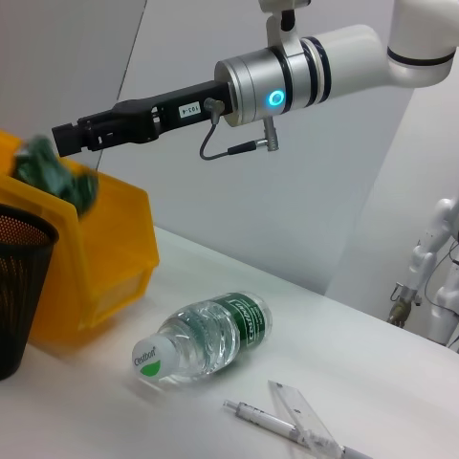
The breadth of the bottle is about 58 mm.
